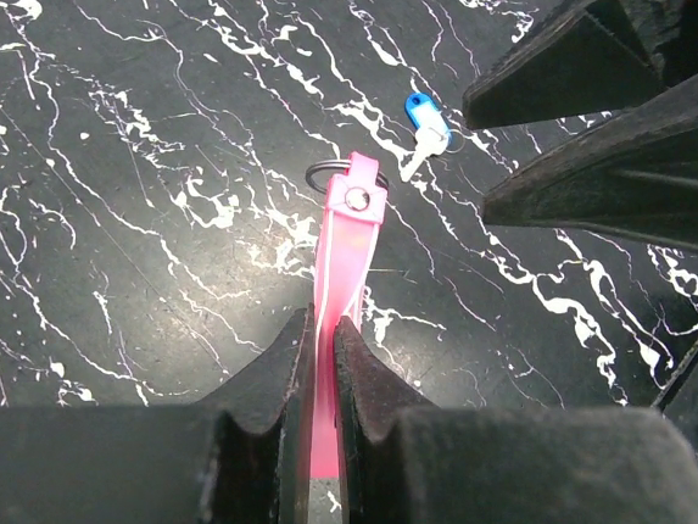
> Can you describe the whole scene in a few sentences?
A dark gripper holds a pink strap with a metal ring over a black, marble-look surface with white veins. A key with a blue tag lies on the surface nearby. More dark, pointed parts reach in from the right side.
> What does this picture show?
It shows a close-up view of dark gripper fingers around a pink strap, with a blue-tagged key lying on a black and white marble-look surface.
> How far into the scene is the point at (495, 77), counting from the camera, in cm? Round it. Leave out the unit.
16
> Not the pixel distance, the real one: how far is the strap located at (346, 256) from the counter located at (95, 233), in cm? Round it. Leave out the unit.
21
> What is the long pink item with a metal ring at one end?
It is a pink strap that looks like a wrist-strap keychain.
